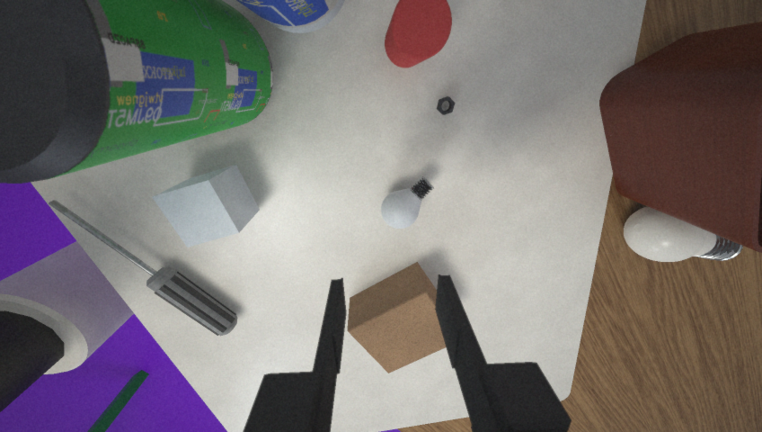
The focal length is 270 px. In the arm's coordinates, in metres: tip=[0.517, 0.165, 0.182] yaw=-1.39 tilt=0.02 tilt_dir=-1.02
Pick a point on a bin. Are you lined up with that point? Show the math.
Bin: pixel (693, 131)
Spot straight below the gripper: (380, 207)
Offset right in the image ≈ 0.154 m
Offset up in the image ≈ 0.058 m
Image right, in the arm's axes = (cos(yaw), sin(yaw)) = (cos(-1.39), sin(-1.39)) = (0.180, -0.984)
Image up, in the arm's axes = (-sin(yaw), cos(yaw)) = (0.984, 0.180)
Move = offset right * image right + offset up * image up = 0.154 * (0.180, -0.984) + 0.058 * (0.984, 0.180) = (0.085, -0.141) m
New position = tip + move = (0.517, 0.165) + (0.085, -0.141) = (0.602, 0.024) m
Distance to move = sqrt(0.085^2 + (-0.141)^2) = 0.165 m
Lined up (within 0.02 m)? 0.165 >= 0.02, so no
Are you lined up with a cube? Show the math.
Cube: pixel (208, 206)
Spot straight below the gripper: (380, 207)
Offset right in the image ≈ -0.103 m
Offset up in the image ≈ 0.021 m
Image right, in the arm's axes = (cos(yaw), sin(yaw)) = (cos(-1.39), sin(-1.39)) = (0.180, -0.984)
Image up, in the arm's axes = (-sin(yaw), cos(yaw)) = (0.984, 0.180)
Move = offset right * image right + offset up * image up = -0.103 * (0.180, -0.984) + 0.021 * (0.984, 0.180) = (0.002, 0.105) m
New position = tip + move = (0.517, 0.165) + (0.002, 0.105) = (0.519, 0.270) m
Distance to move = sqrt(0.002^2 + 0.105^2) = 0.105 m
Lined up (within 0.02 m)? 0.105 >= 0.02, so no
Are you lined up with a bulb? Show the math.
Bulb: pixel (404, 204)
Spot straight below the gripper: (380, 207)
Offset right in the image ≈ 0.015 m
Offset up in the image ≈ 0.012 m
Image right, in the arm's axes = (cos(yaw), sin(yaw)) = (cos(-1.39), sin(-1.39)) = (0.180, -0.984)
Image up, in the arm's axes = (-sin(yaw), cos(yaw)) = (0.984, 0.180)
Move = offset right * image right + offset up * image up = 0.015 * (0.180, -0.984) + 0.012 * (0.984, 0.180) = (0.015, -0.013) m
New position = tip + move = (0.517, 0.165) + (0.015, -0.013) = (0.532, 0.152) m
Distance to move = sqrt(0.015^2 + (-0.013)^2) = 0.01985 m
Lined up (within 0.02 m)? 0.01985 < 0.02, so yes
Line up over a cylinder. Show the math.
Cylinder: pixel (417, 31)
Spot straight below the gripper: (380, 207)
Offset right in the image ≈ 0.016 m
Offset up in the image ≈ 0.103 m
Image right, in the arm's axes = (cos(yaw), sin(yaw)) = (cos(-1.39), sin(-1.39)) = (0.180, -0.984)
Image up, in the arm's axes = (-sin(yaw), cos(yaw)) = (0.984, 0.180)
Move = offset right * image right + offset up * image up = 0.016 * (0.180, -0.984) + 0.103 * (0.984, 0.180) = (0.104, 0.003) m
New position = tip + move = (0.517, 0.165) + (0.104, 0.003) = (0.621, 0.168) m
Distance to move = sqrt(0.104^2 + 0.003^2) = 0.104 m
Lined up to begin with (within 0.02 m)? 0.104 >= 0.02, so no
